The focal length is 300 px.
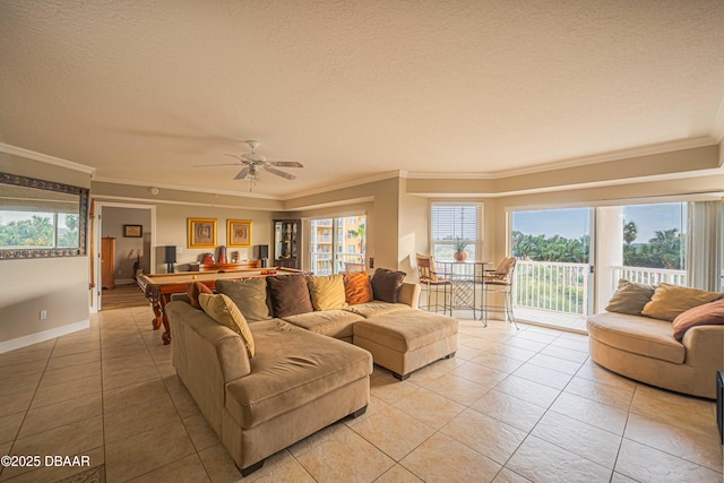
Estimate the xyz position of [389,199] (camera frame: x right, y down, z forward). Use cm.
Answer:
(48, -72, 509)

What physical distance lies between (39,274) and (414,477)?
521cm

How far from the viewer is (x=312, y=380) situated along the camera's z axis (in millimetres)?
1941

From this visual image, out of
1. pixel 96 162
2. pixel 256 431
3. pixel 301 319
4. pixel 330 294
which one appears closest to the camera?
pixel 256 431

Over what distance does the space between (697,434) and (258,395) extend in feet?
9.96

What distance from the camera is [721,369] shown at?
8.17ft

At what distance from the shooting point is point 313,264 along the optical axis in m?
7.80

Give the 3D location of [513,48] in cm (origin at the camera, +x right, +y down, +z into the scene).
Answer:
(90, -115, 176)

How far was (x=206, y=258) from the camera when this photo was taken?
6980mm

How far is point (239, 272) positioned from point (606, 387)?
518cm

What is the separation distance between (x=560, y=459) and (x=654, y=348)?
1.77m

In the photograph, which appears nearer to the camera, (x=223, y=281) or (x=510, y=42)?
(x=510, y=42)

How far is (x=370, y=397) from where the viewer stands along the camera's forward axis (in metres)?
2.60

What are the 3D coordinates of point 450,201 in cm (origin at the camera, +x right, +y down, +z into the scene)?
(163, -73, 543)

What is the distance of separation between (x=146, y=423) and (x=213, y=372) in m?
0.78

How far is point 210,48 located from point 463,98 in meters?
1.86

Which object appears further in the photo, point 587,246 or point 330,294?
point 587,246

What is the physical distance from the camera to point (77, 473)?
1703 millimetres

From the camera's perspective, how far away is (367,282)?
13.8 feet

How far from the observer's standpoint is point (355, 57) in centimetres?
188

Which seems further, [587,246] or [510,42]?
[587,246]

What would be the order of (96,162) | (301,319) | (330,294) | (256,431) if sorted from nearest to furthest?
(256,431) < (301,319) < (330,294) < (96,162)

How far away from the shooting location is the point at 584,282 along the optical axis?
16.3 feet
